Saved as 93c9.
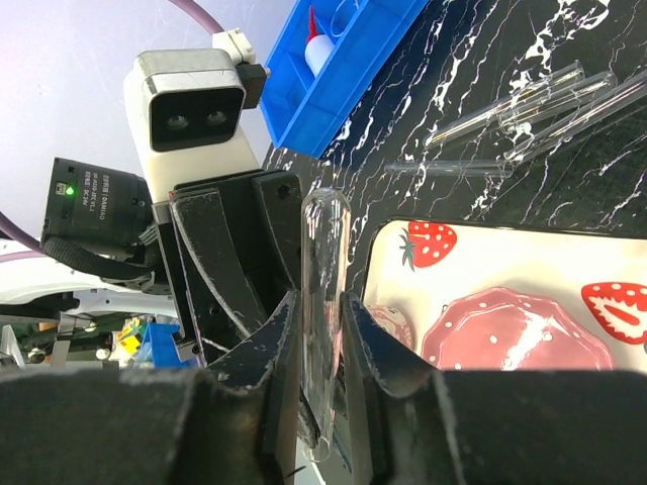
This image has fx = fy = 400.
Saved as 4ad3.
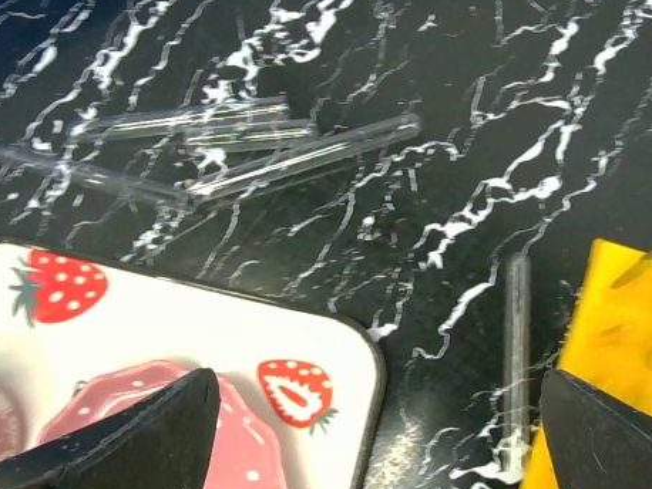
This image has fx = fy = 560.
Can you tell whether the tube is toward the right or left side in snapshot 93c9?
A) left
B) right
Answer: B
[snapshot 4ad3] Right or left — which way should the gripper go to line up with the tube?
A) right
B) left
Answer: B
